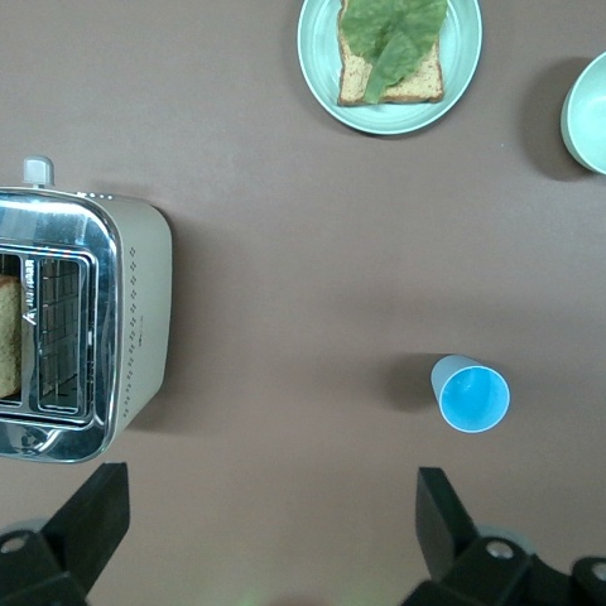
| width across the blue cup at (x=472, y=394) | 9.1 centimetres. |
